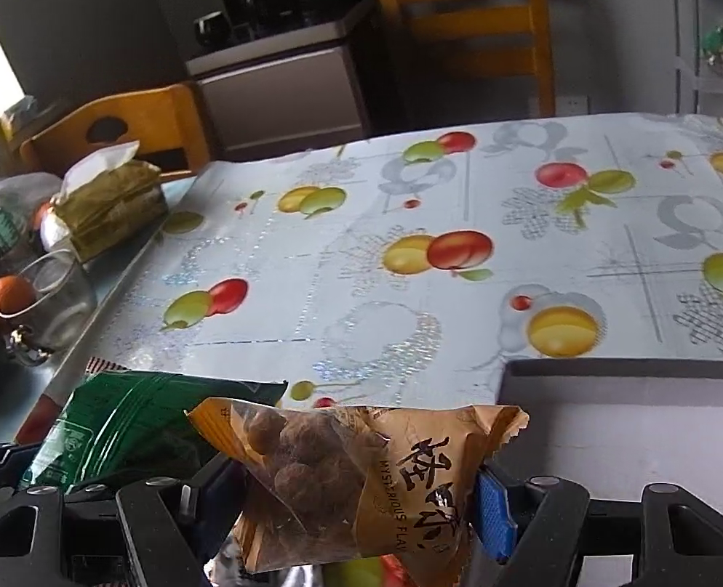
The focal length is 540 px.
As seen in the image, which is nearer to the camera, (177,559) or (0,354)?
(177,559)

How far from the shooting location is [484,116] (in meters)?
1.41

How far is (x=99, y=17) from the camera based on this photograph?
1217 millimetres

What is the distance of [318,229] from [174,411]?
1.269 ft

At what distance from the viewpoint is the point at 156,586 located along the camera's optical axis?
59 millimetres

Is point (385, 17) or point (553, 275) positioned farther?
point (385, 17)

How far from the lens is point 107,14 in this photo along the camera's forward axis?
1.25m

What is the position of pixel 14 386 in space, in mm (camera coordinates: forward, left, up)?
(512, 389, -100)

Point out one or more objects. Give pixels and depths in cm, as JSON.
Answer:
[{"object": "green bag", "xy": [124, 431], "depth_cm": 19.4}, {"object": "orange snack bag", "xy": [364, 482], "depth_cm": 11.9}]

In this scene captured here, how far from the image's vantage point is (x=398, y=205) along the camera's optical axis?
22.48 inches

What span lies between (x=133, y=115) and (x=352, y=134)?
1.953 feet

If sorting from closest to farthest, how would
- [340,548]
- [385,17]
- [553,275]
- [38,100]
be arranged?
[340,548]
[553,275]
[38,100]
[385,17]

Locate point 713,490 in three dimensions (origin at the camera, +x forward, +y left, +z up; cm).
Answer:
(25.4, -20.8, -11.3)

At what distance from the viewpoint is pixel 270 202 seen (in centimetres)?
65.3

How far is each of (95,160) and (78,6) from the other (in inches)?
34.79

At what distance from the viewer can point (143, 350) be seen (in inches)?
19.44

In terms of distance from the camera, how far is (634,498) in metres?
0.27

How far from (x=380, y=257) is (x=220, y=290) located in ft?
0.54
